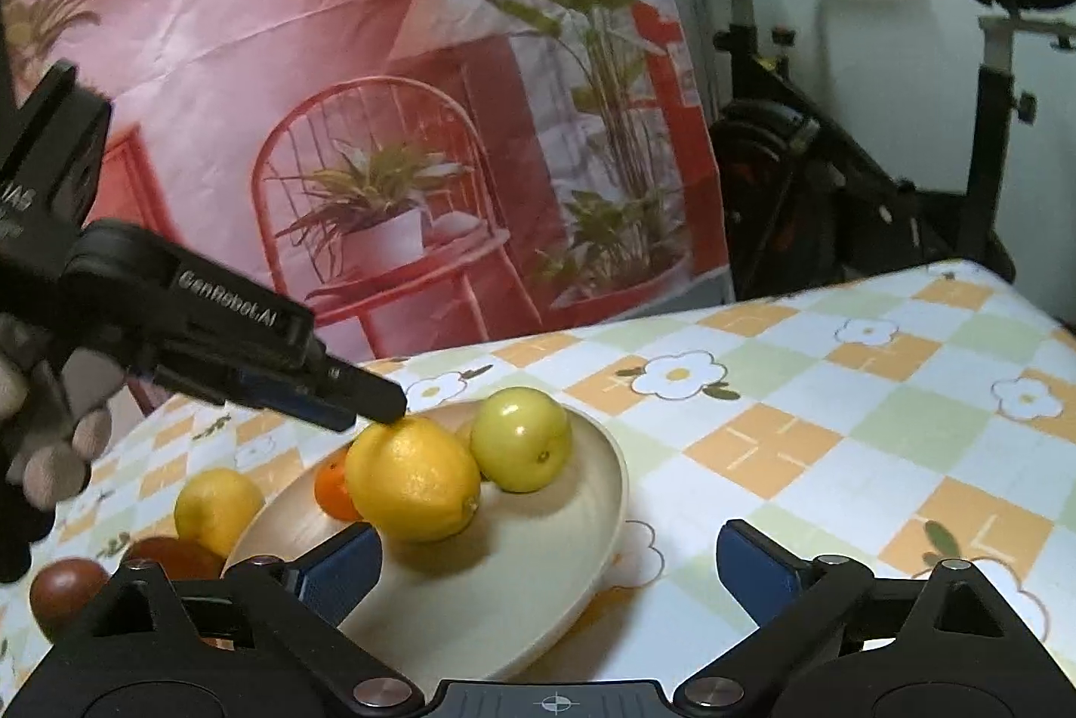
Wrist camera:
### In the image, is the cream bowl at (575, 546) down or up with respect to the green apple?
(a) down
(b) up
(a)

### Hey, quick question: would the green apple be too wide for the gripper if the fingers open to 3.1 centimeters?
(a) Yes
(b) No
(a)

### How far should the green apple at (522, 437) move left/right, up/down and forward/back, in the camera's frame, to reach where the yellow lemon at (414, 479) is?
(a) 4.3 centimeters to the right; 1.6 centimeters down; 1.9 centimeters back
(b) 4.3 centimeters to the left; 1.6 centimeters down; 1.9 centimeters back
(b)

